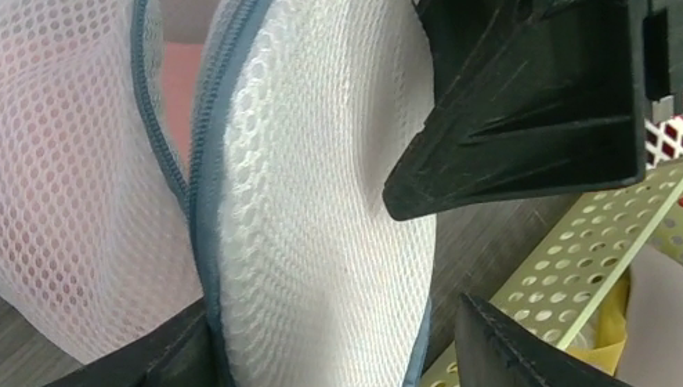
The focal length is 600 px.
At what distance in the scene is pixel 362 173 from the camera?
0.178m

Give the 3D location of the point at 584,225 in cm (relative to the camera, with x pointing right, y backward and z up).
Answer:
(15.1, -36.8, -2.0)

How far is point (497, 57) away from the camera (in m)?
0.162

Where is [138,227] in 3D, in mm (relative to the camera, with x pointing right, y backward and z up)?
(-54, -161, -9)

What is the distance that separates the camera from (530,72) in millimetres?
169

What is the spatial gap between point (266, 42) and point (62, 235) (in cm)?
8.9

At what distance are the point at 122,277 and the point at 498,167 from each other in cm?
11.6

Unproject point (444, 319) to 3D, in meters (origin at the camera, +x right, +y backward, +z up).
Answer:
(0.060, -0.343, -0.074)

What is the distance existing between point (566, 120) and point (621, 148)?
19 millimetres

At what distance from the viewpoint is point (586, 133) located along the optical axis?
177mm

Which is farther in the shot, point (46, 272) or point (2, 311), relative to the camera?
point (2, 311)

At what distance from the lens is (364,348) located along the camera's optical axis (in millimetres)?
181

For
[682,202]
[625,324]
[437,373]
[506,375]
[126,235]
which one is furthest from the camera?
[682,202]

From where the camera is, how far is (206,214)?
4.87 inches

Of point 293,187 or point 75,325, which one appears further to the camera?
point 75,325

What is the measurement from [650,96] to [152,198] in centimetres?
14.5

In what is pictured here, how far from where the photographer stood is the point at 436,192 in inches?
7.51

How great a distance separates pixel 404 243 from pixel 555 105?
2.64 inches

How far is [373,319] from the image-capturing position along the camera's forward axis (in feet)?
0.613

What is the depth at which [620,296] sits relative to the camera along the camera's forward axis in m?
0.364

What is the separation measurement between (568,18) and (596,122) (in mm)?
31

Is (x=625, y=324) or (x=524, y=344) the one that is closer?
(x=524, y=344)

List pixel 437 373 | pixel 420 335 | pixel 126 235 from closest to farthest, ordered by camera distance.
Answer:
1. pixel 126 235
2. pixel 420 335
3. pixel 437 373
